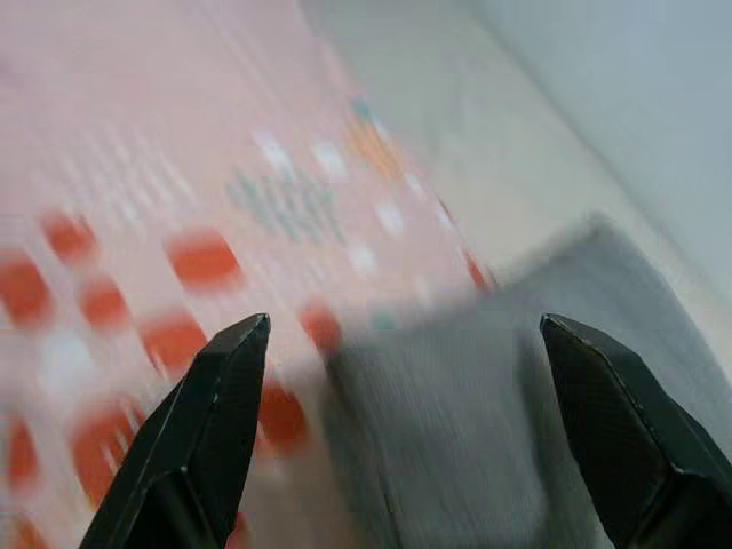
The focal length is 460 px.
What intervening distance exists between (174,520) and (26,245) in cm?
20.3

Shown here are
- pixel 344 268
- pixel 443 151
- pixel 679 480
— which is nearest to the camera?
pixel 679 480

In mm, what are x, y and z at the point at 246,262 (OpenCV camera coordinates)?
(-60, -3, 228)

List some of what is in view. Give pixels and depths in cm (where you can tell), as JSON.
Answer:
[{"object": "pink pillow", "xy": [137, 228], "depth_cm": 22.4}, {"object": "grey cushion", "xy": [482, 389]}]

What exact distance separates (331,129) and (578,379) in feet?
0.83

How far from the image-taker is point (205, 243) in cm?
22.8

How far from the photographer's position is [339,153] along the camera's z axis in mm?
299

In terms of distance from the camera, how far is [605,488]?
3.27 inches

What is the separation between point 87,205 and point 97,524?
8.01 inches

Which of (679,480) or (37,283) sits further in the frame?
(37,283)

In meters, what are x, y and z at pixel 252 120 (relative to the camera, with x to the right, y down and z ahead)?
(-0.072, -0.092, 0.288)

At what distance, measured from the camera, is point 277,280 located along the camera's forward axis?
0.23 metres

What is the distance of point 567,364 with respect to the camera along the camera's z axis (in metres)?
0.10

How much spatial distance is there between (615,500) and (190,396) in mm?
76

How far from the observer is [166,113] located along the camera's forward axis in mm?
267

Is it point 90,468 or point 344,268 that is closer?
point 90,468

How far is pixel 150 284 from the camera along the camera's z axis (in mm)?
212

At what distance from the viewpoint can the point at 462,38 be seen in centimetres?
88.1
